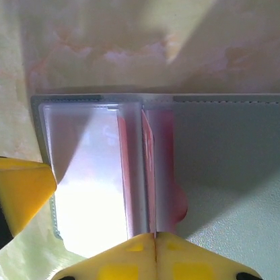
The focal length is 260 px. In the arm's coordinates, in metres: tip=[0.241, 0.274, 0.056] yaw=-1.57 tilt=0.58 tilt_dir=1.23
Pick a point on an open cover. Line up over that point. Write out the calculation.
Open cover: pixel (250, 184)
Spot straight below the gripper: (196, 204)
Error right in the image ≈ 0.023 m
Error up in the image ≈ 0.013 m
Image right, in the arm's axes = (cos(yaw), sin(yaw)) = (cos(-1.57), sin(-1.57)) = (0.001, -1.000)
Image up, in the arm's axes = (-sin(yaw), cos(yaw)) = (1.000, 0.001)
Move = error right * image right + error up * image up = 0.023 * (0.001, -1.000) + 0.013 * (1.000, 0.001) = (0.013, -0.023) m
New position = tip + move = (0.241, 0.274) + (0.013, -0.023) = (0.254, 0.251) m
Length of the move = sqrt(0.013^2 + (-0.023)^2) = 0.026 m
Already lined up (within 0.02 m)? 0.026 >= 0.02, so no
